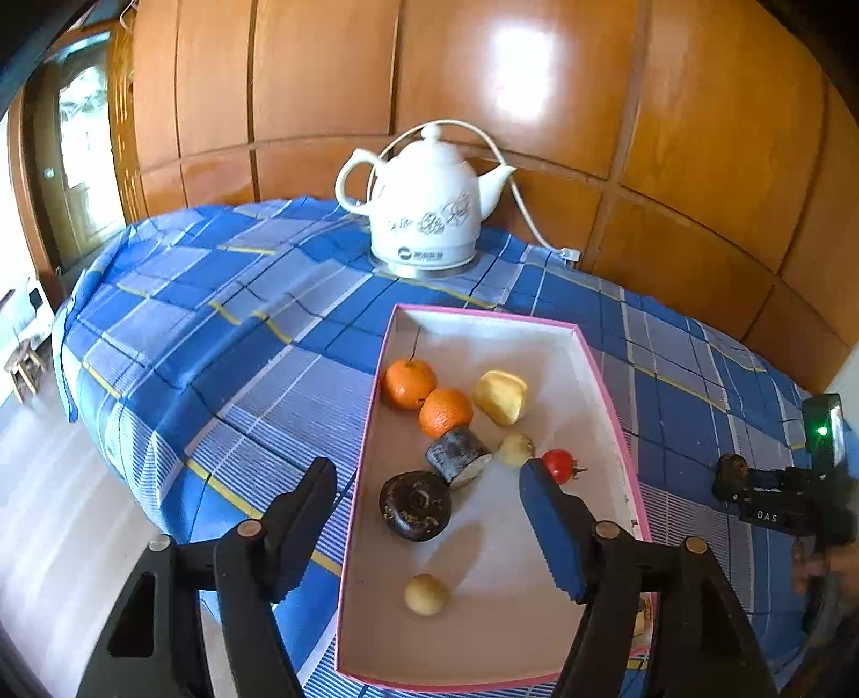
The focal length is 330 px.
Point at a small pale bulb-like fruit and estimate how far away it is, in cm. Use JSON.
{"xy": [517, 450], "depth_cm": 21.5}
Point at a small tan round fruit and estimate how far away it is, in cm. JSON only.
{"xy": [426, 594], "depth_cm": 15.1}
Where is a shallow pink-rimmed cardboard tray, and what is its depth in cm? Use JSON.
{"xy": [573, 402], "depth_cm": 27.8}
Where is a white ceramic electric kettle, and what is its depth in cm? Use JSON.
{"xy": [424, 207], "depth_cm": 35.3}
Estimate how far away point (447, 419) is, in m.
0.22
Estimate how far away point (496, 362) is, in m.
0.31
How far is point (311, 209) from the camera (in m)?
0.60
